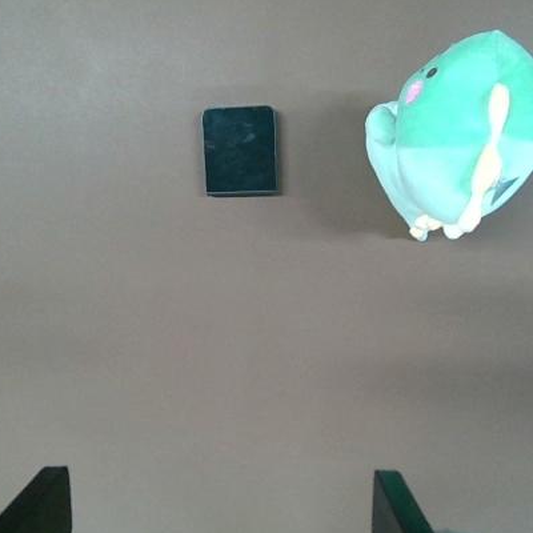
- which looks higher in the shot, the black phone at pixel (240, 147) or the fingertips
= the black phone at pixel (240, 147)
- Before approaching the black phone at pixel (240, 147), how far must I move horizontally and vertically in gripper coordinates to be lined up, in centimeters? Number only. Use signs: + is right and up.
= [-0.6, 16.5]
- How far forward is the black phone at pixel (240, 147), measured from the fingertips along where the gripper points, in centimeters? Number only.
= 37.1
